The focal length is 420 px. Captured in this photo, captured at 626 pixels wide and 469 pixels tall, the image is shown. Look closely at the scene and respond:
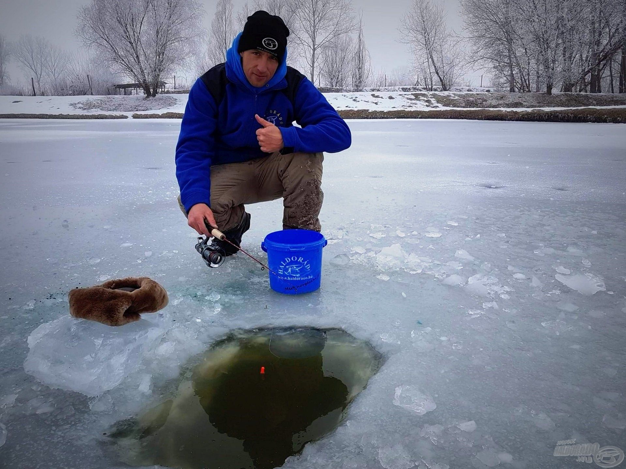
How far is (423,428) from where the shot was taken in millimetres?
1074

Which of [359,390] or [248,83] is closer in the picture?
[359,390]

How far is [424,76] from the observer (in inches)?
1025

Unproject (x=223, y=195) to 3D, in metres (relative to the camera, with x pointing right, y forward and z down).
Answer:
(-0.46, 2.16, -0.20)

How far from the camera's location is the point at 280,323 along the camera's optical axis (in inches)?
62.4

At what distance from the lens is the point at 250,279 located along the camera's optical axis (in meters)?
2.00

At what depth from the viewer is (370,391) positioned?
1.21 metres

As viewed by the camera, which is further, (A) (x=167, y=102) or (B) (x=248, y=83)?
(A) (x=167, y=102)

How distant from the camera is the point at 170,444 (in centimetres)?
104

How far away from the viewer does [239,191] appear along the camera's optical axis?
88.2 inches

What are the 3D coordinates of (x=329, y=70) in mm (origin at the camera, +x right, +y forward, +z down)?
(1190, 29656, -11631)

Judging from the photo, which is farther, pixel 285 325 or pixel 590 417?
pixel 285 325

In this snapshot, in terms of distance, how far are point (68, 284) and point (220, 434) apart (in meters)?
1.22

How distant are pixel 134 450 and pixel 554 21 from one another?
2200 centimetres

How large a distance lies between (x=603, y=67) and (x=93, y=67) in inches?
1291

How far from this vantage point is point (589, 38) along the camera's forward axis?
58.7 ft

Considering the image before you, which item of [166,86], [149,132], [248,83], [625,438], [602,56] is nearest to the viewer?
[625,438]

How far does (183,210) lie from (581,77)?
70.8 ft

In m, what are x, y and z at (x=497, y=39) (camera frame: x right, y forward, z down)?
(8.92, 20.28, -9.47)

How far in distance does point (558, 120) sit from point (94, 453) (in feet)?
46.9

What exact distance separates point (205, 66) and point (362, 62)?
10931 millimetres

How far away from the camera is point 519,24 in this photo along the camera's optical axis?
18.8 metres

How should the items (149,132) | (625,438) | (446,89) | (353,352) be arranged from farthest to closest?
(446,89)
(149,132)
(353,352)
(625,438)
